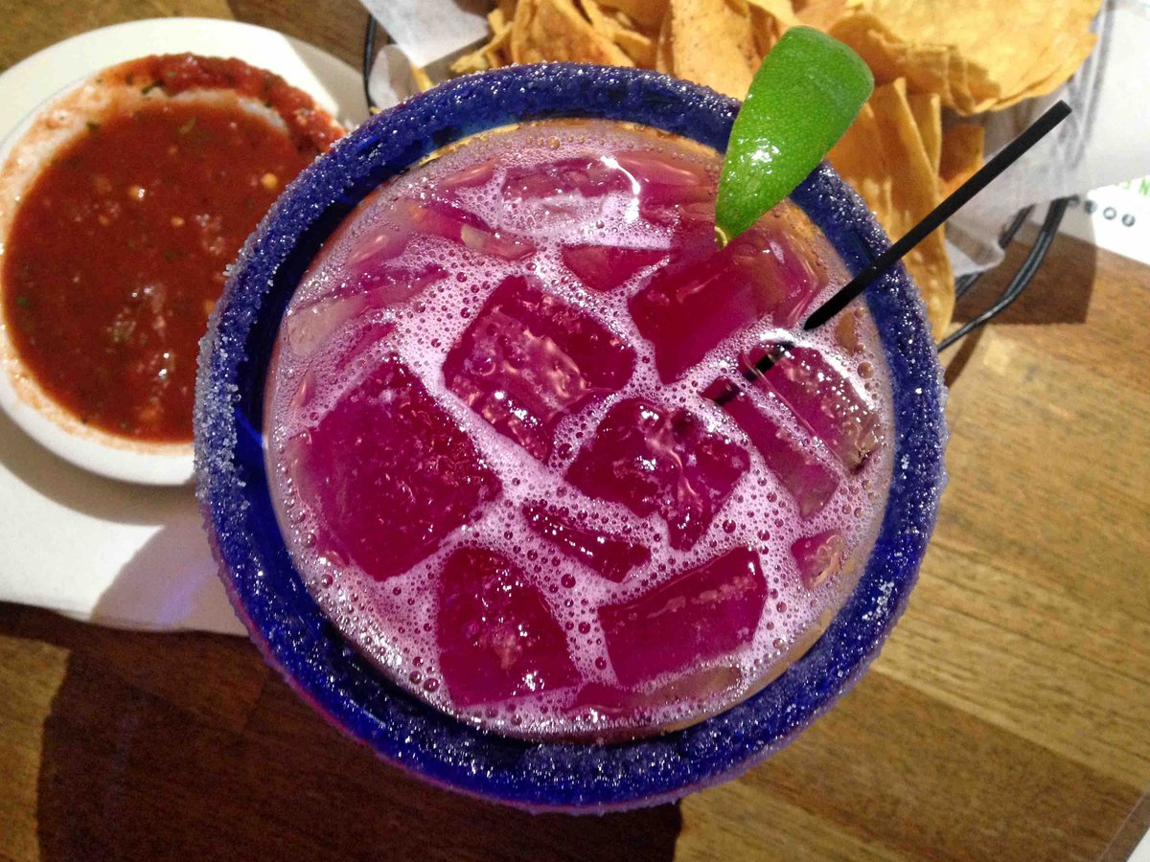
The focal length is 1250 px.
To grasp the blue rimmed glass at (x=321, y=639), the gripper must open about 4.7 inches.
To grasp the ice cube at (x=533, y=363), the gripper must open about 1.2 inches.
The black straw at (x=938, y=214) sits 8.1 inches from the camera.
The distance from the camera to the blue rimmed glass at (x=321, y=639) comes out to 8.0 inches.
